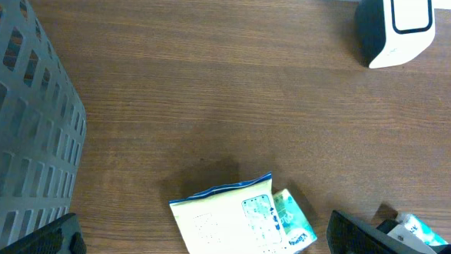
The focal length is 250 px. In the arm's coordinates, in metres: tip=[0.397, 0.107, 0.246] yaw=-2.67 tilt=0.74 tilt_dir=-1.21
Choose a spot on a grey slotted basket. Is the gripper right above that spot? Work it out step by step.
Grey slotted basket: at (23, 112)
Where the gripper would land: (187, 215)
Offset right in the picture ≈ -0.130 m
Offset up in the picture ≈ 0.075 m
Picture right, in the arm's axes = (cos(yaw), sin(yaw)) = (cos(-2.67), sin(-2.67)) = (-0.891, -0.454)
Picture up, in the arm's axes = (-sin(yaw), cos(yaw)) = (0.454, -0.891)
Move = offset right × picture right + offset up × picture up = -0.130 × (-0.891, -0.454) + 0.075 × (0.454, -0.891) = (0.150, -0.008) m
Target = tip + move = (0.397, 0.107) + (0.150, -0.008) = (0.547, 0.099) m
Length of the move = √(0.150² + (-0.008)²) = 0.150 m
Lined up (within 0.02 m)? 0.150 ≥ 0.02, so no
